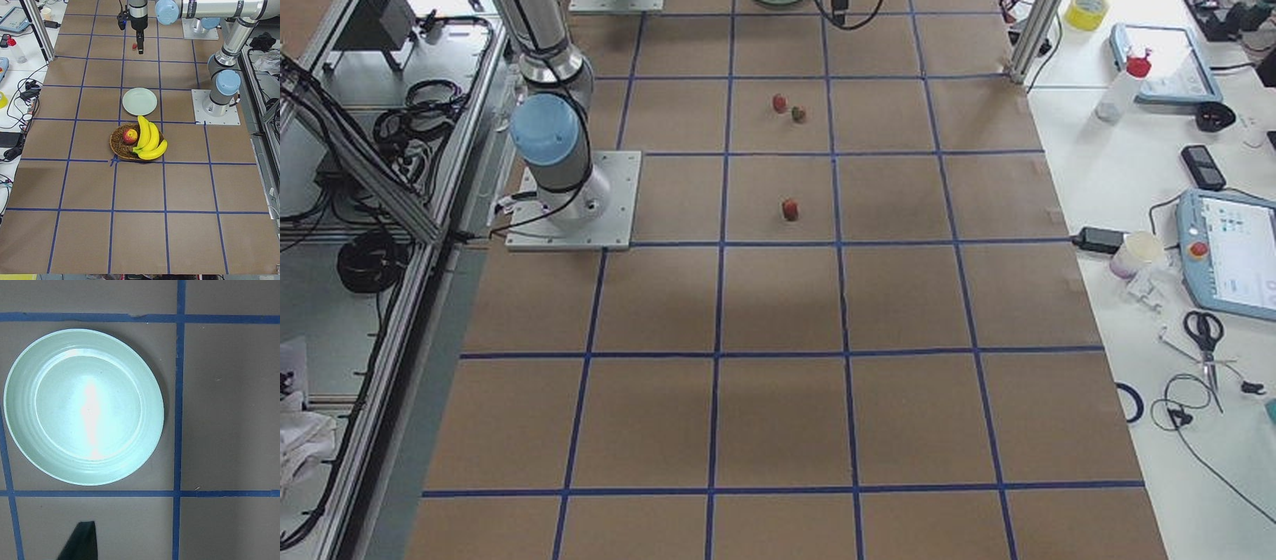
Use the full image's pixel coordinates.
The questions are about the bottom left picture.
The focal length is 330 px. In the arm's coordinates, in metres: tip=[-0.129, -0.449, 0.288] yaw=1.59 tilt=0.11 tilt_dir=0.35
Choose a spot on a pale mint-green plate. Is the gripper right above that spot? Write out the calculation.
Pale mint-green plate: pixel (83, 406)
Spot straight below the gripper: (177, 410)
Error right in the picture ≈ -0.121 m
Error up in the picture ≈ 0.009 m
Picture right, in the arm's axes = (cos(yaw), sin(yaw)) = (cos(1.59), sin(1.59)) = (-0.019, 1.000)
Picture up, in the arm's axes = (-sin(yaw), cos(yaw)) = (-1.000, -0.019)
Move = error right · picture right + error up · picture up = -0.121 · (-0.019, 1.000) + 0.009 · (-1.000, -0.019) = (-0.007, -0.121) m
New position = tip + move = (-0.129, -0.449) + (-0.007, -0.121) = (-0.136, -0.570) m
Length of the move = √((-0.007)² + (-0.121)²) = 0.121 m
Lined up (within 0.02 m)? 0.121 ≥ 0.02, so no
